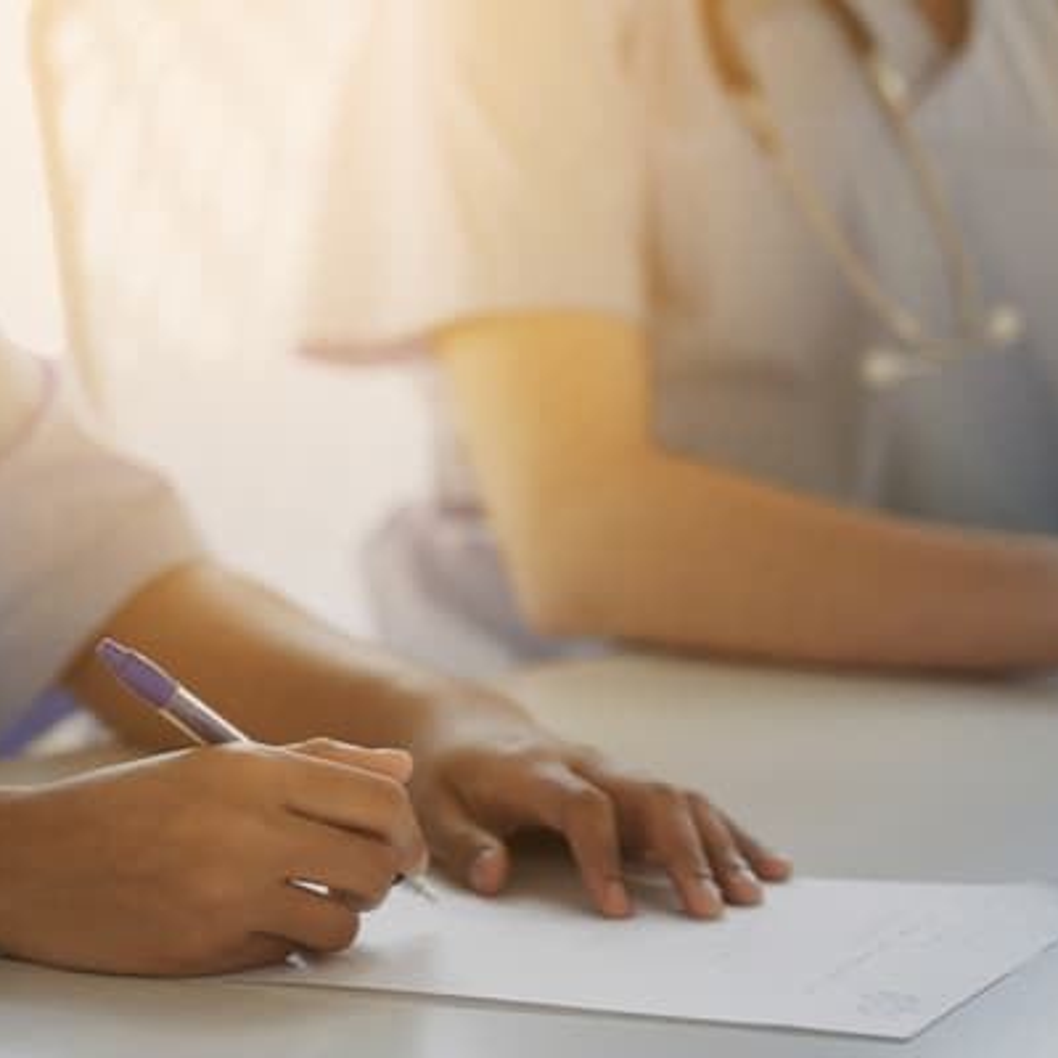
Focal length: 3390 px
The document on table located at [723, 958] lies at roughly 99.1 centimetres from the camera.
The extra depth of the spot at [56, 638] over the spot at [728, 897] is 24.6 centimetres.
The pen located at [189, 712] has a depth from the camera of 100.1 centimetres.
